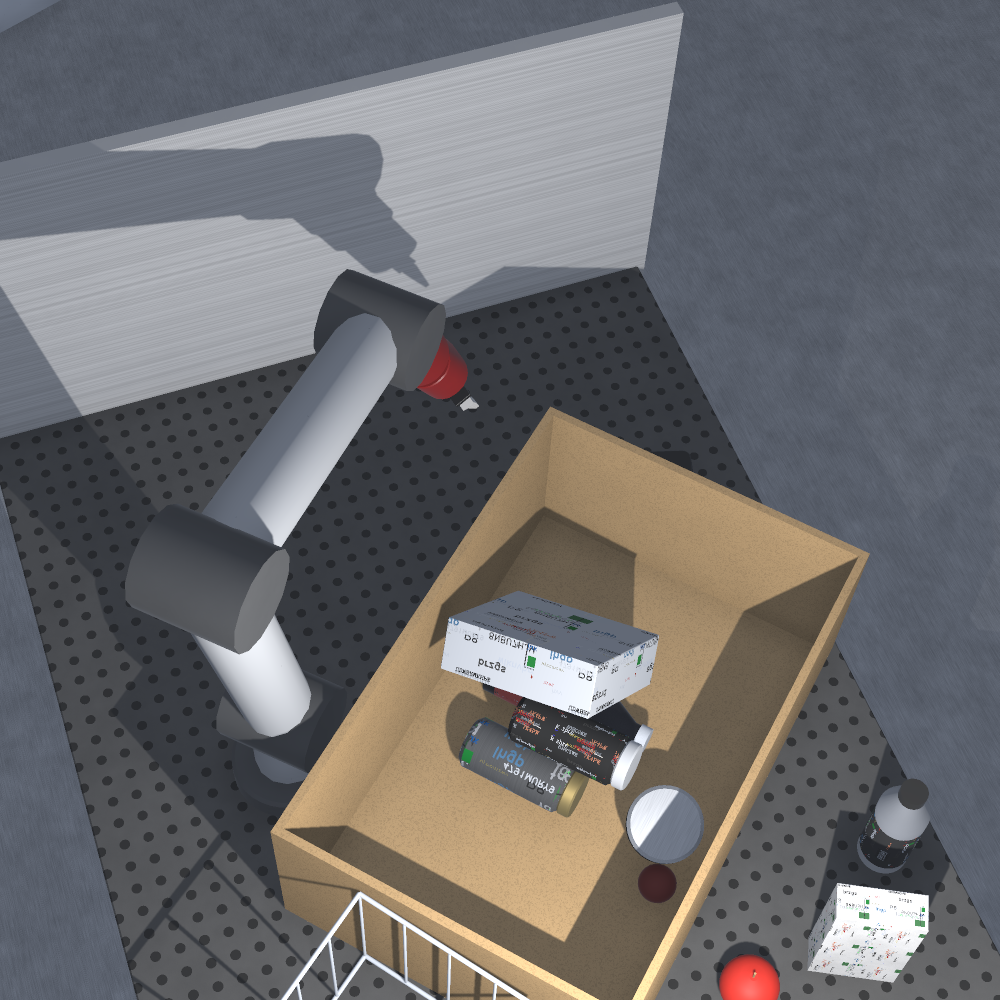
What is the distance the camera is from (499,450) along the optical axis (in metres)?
2.32

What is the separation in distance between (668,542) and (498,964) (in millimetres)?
609

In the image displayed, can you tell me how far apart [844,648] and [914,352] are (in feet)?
2.16

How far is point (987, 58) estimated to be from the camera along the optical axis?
12.514ft

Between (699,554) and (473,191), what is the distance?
531mm

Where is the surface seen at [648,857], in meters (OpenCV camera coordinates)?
(0.162, 0.390, 1.972)

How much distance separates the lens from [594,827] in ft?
6.71

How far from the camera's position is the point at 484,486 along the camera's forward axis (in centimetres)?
229.2

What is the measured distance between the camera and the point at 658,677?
2151mm

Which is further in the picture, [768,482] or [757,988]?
[768,482]

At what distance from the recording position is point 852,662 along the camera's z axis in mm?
3028

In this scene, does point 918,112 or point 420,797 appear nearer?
point 420,797

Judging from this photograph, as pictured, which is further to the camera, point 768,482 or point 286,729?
point 768,482

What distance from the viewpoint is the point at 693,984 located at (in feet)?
6.41

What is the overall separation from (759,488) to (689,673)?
1104 millimetres

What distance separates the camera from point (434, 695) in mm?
2128

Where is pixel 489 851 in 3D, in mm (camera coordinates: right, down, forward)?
(-12, 394, 2026)
